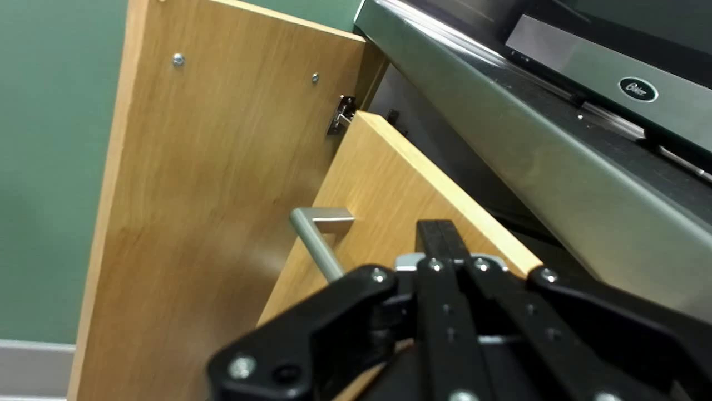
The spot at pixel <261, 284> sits 65.8 centimetres from the camera.
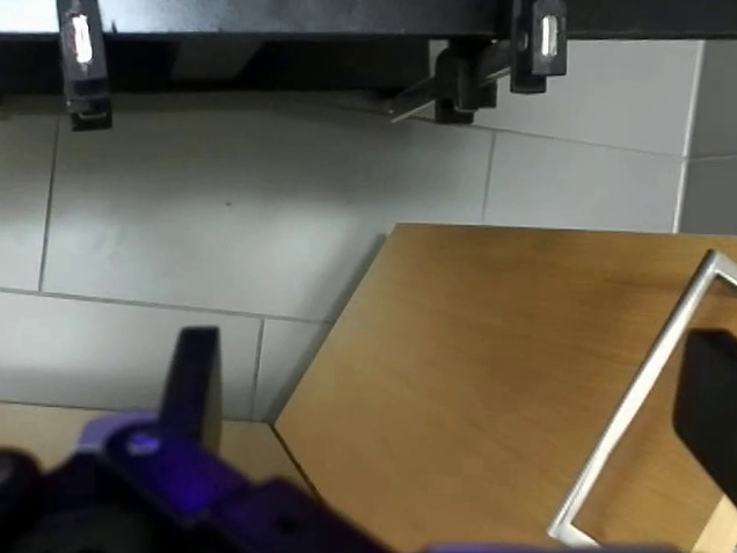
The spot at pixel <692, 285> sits 48.9 centimetres from the camera.
